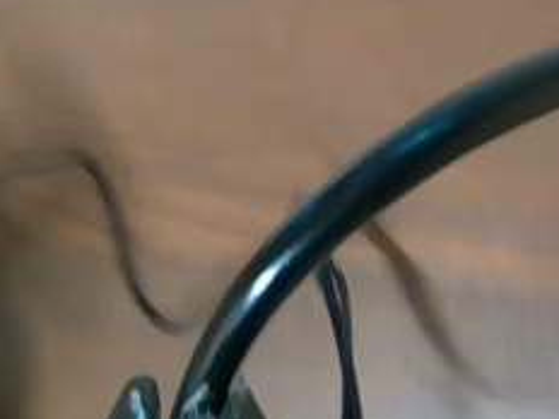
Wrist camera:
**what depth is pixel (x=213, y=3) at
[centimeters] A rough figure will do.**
~33cm

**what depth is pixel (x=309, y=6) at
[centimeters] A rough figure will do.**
~31cm

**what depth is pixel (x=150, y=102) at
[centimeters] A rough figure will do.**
~35cm

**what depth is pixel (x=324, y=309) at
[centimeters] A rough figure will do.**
~30cm

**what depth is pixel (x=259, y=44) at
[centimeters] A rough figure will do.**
~32cm

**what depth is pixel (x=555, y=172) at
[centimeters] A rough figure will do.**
~26cm

